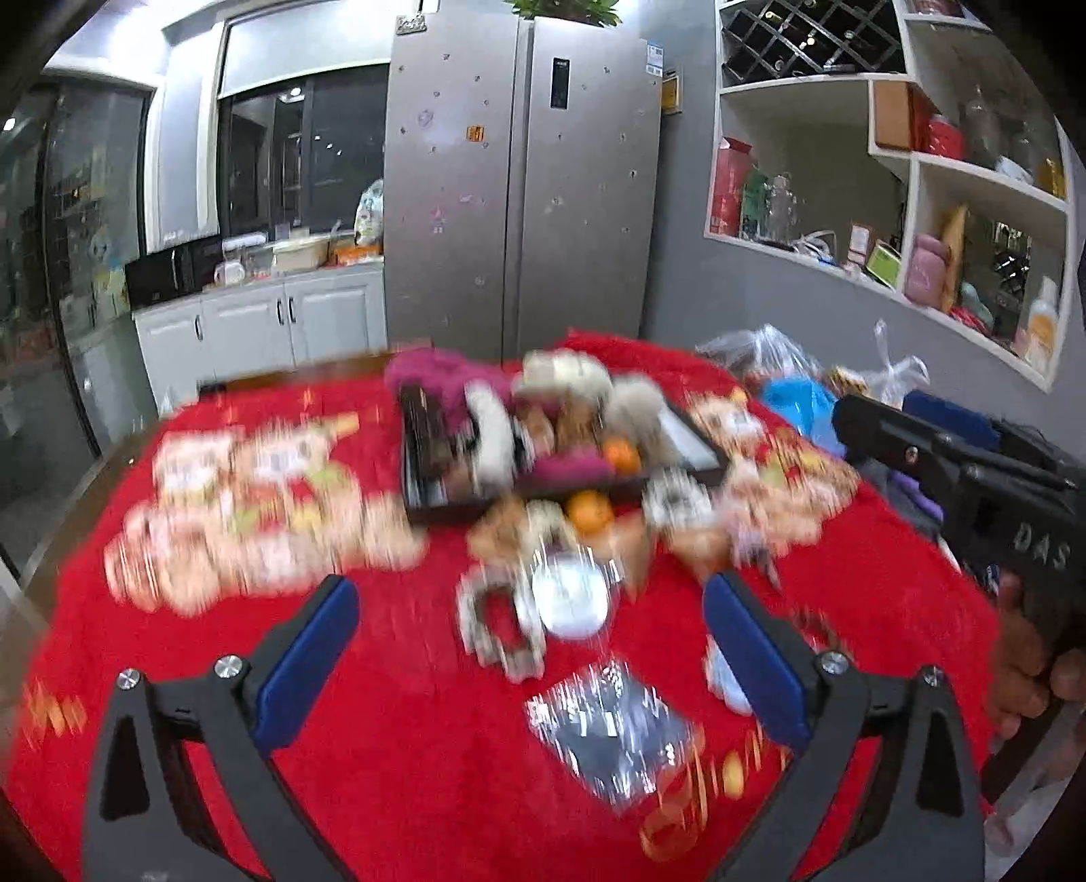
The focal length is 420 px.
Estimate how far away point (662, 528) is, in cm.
33.3
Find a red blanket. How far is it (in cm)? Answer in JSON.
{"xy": [416, 764], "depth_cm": 17.7}
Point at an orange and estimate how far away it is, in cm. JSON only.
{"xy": [590, 513], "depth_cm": 33.2}
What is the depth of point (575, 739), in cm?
19.7
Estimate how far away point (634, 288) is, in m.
1.378
